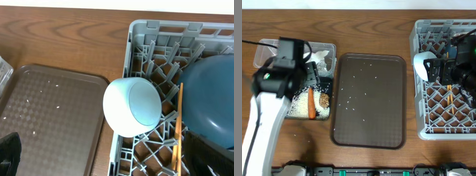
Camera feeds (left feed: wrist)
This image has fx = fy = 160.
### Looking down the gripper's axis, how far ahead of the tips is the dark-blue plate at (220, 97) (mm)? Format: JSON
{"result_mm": 188}

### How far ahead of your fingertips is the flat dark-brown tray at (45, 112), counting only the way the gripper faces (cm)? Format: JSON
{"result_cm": 28.9}

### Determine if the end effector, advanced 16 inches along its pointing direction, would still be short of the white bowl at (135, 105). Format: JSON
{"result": false}

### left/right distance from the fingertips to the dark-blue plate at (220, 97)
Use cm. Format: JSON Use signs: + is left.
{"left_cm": -22.0}

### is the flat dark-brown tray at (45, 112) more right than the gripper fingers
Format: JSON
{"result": false}

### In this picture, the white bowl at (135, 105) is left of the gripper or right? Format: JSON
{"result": "right"}

